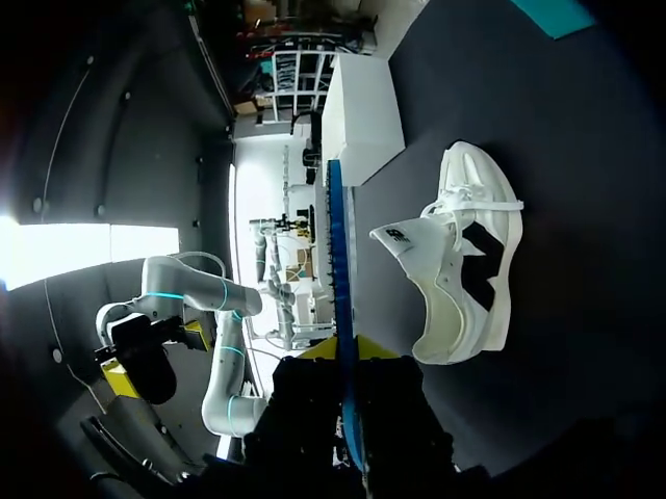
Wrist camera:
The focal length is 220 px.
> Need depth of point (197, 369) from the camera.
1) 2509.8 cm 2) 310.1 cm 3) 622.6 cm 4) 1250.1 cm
2)
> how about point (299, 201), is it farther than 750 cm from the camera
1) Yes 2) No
2)
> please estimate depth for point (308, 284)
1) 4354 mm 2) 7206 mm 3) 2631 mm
1)
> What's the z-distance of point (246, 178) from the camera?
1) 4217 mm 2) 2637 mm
1)
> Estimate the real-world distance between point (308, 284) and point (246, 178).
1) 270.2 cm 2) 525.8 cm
1)
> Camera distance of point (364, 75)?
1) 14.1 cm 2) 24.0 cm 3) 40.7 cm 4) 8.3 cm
3)
